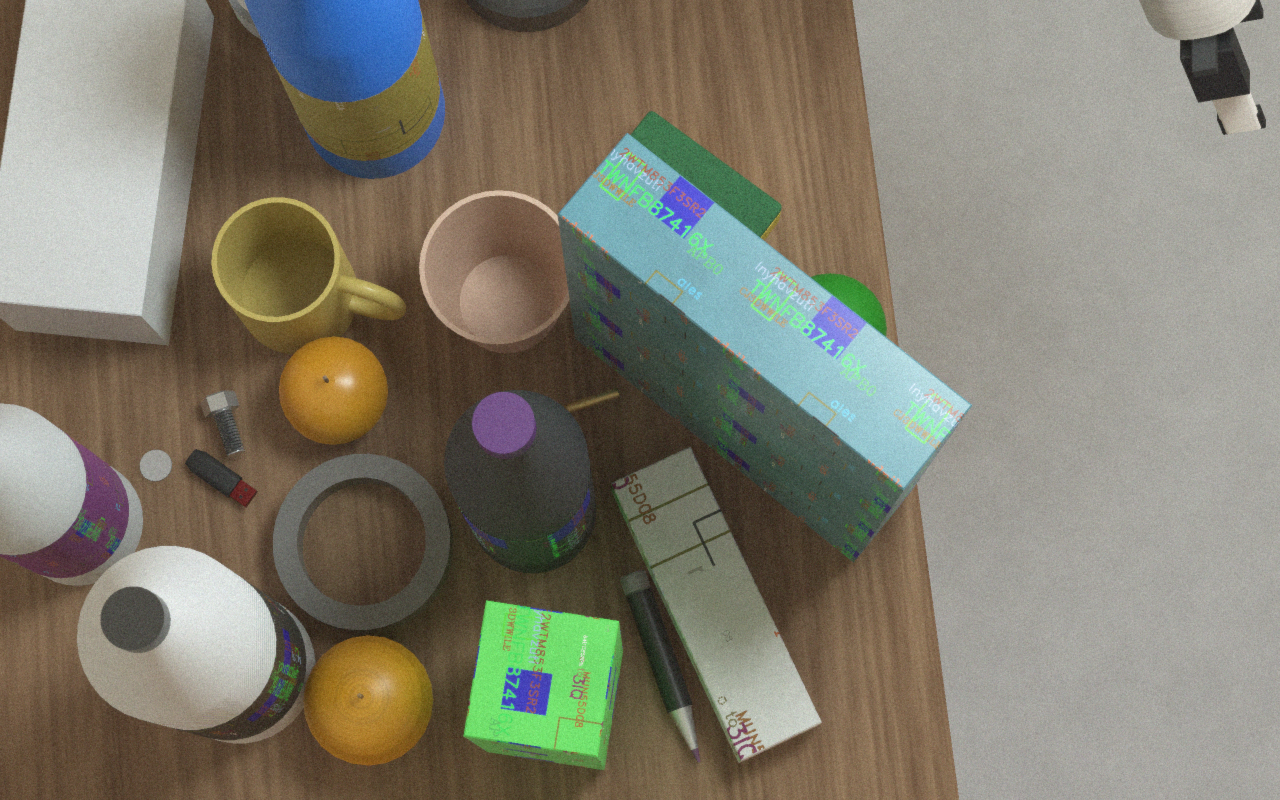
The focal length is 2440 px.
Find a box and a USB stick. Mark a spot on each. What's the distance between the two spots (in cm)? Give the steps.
Box: at (715, 605), depth ≈ 141.6 cm
USB stick: at (220, 477), depth ≈ 146.0 cm
Offset in the image plane ≈ 30.3 cm
Depth offset = 146.0 - 141.6 = 4.4 cm
Straight-line distance = √(offset in the image plane² + depth offset²) = √(30.3² + 4.4²) = 30.6 cm
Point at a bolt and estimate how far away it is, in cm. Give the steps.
Pixel: (224, 419)
Edge pixels: (216, 392), (236, 455)
Apparent size = √((236 - 216)² + (455 - 392)²) = 66 px
Real size ≈ 3.9 cm
Depth = focal length × real size / apparent size = 2440 × 3.9 / 66 = 144.2 cm
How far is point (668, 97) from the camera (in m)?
1.512
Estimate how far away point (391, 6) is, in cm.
127.3
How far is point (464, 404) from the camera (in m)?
1.477
